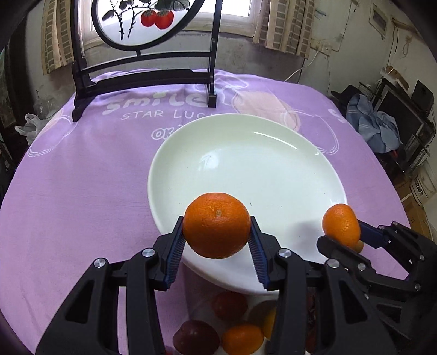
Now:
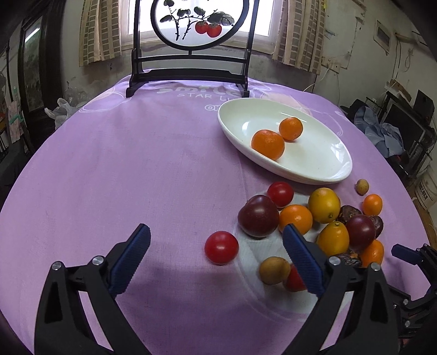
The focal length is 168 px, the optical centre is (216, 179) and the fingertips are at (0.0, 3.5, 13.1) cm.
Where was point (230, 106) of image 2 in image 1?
[179, 136]
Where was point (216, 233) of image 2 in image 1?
out of view
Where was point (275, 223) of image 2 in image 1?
[216, 346]
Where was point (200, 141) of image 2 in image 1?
[135, 210]
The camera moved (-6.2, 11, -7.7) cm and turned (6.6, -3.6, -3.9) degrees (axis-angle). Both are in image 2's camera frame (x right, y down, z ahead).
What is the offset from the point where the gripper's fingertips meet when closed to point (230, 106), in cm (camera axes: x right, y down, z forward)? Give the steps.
In image 1: (179, 136)
Lens distortion: too large to triangulate
Estimated depth: about 29.6 cm
Right of the camera: about 2.8 cm
Down from the camera: about -14.0 cm
From the fingertips = (right, down, depth) - fingertips = (2.8, -14.0, 29.6) - (0.0, 3.5, 13.1) = (2.8, -17.5, 16.5) cm
Would the fingertips close on that exact spot? no
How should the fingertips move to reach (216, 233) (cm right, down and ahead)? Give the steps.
In image 1: out of view, so can't triangulate
Estimated depth: about 13.3 cm
Right of the camera = (x - centre x) * depth / focal length = (216 - 216) * 13.3 / 168 = 0.0 cm
Down from the camera = (y - centre y) * depth / focal length = (233 - 179) * 13.3 / 168 = 4.3 cm
From the fingertips = (right, down, depth) - fingertips = (0.0, 4.3, 13.3) - (0.0, 3.5, 13.1) = (0.0, 0.8, 0.2) cm
Would the fingertips close on that exact spot? yes
